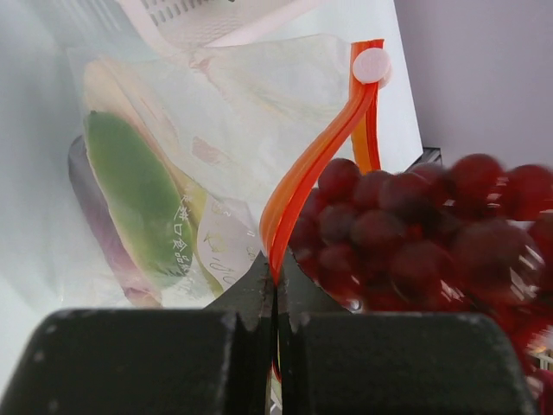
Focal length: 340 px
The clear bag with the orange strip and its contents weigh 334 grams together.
How far away does the spot @ (139, 199) sit from the point where this was shot, in inches?
Answer: 13 inches
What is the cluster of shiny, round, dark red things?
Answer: It is a bunch of red grapes.
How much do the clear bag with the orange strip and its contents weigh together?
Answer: Together they weigh 334 grams.
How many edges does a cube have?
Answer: A cube has 12 edges.
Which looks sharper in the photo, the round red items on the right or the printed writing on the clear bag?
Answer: The printed writing on the clear bag looks sharper, as the round red items are blurred.
How far are point (302, 179) and point (199, 143) from each other, in inches?
Answer: 11 inches
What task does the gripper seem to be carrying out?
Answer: It seems to be handling the orange-edged opening of a clear bag, perhaps to open or close it.
